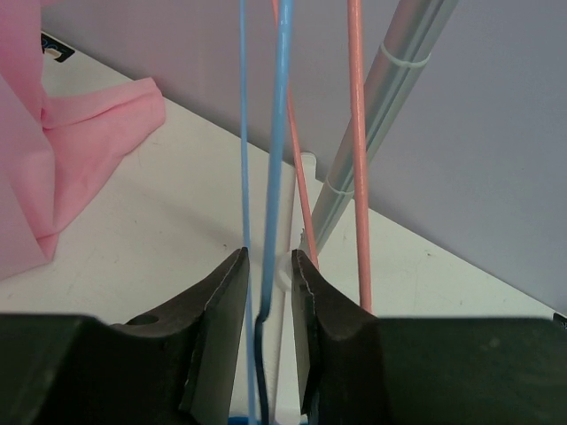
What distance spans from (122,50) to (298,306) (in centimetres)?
57.8

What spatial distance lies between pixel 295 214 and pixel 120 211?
9.53 inches

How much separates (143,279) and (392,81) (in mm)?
394

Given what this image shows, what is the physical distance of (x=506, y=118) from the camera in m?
0.338

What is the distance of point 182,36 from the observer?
46.4 cm

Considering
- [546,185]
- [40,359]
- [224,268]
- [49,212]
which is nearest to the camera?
[40,359]

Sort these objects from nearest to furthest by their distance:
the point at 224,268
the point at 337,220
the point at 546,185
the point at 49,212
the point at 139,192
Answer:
the point at 224,268
the point at 337,220
the point at 546,185
the point at 49,212
the point at 139,192

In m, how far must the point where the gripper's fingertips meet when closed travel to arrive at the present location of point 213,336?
0.074

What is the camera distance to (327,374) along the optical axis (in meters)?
0.056

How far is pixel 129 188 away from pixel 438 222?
1.466ft

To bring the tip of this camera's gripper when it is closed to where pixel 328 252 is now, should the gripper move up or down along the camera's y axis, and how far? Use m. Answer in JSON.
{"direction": "down", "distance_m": 0.034}

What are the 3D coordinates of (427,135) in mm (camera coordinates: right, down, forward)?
(166, -95, 398)

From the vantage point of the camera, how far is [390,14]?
0.322m

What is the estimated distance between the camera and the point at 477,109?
34.5 centimetres

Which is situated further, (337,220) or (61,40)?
(61,40)

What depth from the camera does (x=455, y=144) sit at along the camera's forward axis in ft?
1.279

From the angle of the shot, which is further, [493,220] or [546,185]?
[493,220]

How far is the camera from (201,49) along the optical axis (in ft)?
1.530

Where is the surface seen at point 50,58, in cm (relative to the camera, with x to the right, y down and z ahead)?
(-38.3, -26.0, 56.1)

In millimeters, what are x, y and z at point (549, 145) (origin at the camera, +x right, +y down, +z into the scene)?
(262, -71, 338)

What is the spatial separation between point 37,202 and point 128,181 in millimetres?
116

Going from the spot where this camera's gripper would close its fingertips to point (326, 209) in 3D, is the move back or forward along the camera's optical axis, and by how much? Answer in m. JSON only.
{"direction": "forward", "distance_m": 0.118}

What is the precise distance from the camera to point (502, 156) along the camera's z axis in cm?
37.2

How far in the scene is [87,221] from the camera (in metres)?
0.461

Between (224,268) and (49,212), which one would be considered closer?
(224,268)

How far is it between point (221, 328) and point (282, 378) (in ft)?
1.159

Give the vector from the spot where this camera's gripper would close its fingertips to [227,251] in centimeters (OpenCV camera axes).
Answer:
(-7.1, 3.0, 32.6)
